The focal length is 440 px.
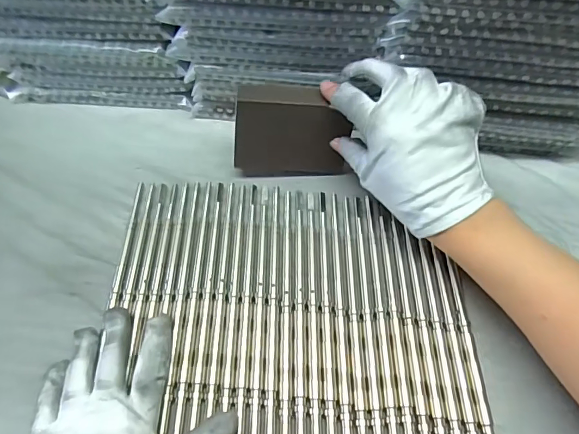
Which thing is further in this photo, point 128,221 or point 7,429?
point 128,221

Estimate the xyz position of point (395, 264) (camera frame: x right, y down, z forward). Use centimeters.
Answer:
(8.4, 3.8, 34.6)

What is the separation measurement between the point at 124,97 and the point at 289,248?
24.0 cm

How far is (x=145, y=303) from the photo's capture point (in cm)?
32.6

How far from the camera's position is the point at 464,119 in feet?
1.007

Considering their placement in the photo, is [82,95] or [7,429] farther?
[82,95]

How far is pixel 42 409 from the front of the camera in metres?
0.277

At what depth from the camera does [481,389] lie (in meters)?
0.293

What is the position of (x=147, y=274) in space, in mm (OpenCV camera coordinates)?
(-110, 45, 340)

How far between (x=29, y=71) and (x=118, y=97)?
84 mm

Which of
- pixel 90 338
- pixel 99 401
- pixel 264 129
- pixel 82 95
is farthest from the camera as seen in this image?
pixel 82 95

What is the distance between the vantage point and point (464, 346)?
0.309 m

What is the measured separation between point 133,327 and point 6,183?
0.196m

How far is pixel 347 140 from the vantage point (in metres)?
0.358

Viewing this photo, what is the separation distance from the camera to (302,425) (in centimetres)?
28.2

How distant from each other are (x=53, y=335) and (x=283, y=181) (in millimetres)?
217

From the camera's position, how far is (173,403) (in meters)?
0.289

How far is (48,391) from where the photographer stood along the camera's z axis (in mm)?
286

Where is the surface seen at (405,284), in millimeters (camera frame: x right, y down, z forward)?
(90, 52, 337)

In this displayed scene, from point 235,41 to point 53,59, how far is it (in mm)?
184

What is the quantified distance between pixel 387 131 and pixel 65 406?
10.80 inches

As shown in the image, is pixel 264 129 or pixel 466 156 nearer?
pixel 466 156

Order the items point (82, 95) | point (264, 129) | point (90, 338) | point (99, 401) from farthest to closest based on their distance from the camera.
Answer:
1. point (82, 95)
2. point (264, 129)
3. point (90, 338)
4. point (99, 401)
